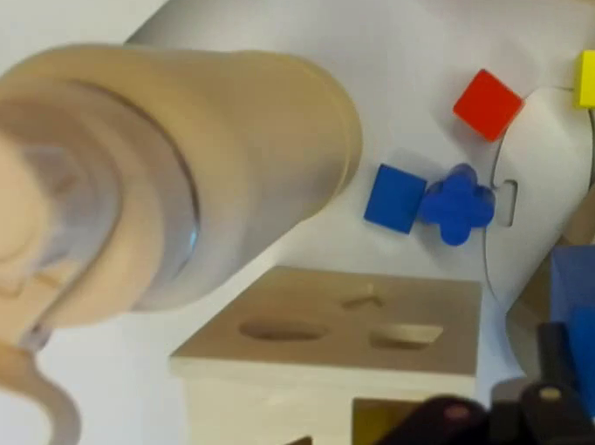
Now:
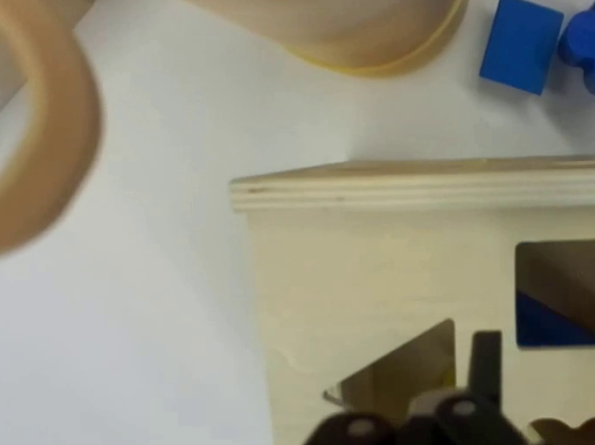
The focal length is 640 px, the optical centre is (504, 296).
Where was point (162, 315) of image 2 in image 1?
[132, 364]
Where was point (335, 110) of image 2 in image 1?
hidden
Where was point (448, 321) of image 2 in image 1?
[308, 436]
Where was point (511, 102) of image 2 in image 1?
[392, 233]
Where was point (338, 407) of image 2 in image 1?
out of view
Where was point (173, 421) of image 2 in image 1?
[139, 436]
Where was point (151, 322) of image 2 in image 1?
[124, 368]
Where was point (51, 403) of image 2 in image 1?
[48, 419]
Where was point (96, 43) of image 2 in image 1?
hidden
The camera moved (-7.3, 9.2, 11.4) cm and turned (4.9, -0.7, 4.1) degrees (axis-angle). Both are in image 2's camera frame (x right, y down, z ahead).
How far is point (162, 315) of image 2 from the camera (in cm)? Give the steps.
In image 1: (132, 364)
Lens distortion: small
Corrected for the turn = (132, 364) rotated by (-4.9, 0.7, -4.1) degrees = (145, 446)
Parallax in y = 446 - 315 = 131 px
Pixels from centre = 446 - 296 = 150 px
Depth = (focal length × move down - pixels from centre × move ahead) / parallax = (640 × 9.2 - 150 × 11.4) / 131 = (5888 - 1710) / 131 = 4178 / 131 = 31.9 cm
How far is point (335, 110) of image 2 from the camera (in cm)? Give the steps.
In image 1: hidden, so can't triangulate
Depth by eye ≈ 30.2 cm
